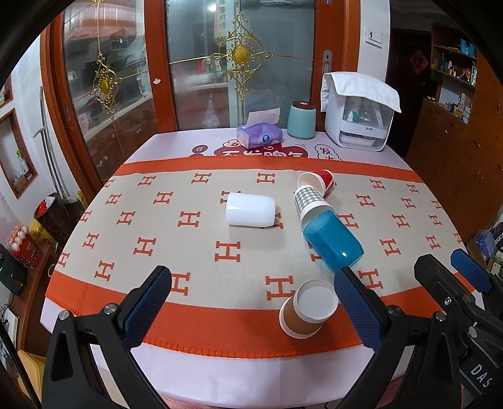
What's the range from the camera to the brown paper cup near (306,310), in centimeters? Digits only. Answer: 19.3
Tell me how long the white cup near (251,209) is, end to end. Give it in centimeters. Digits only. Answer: 9.1
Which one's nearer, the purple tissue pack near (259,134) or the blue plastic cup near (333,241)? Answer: blue plastic cup
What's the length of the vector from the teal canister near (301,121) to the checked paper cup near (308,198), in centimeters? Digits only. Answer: 43.4
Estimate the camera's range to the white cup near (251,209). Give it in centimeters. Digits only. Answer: 35.5
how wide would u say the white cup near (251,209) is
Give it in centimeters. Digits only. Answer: 6.3
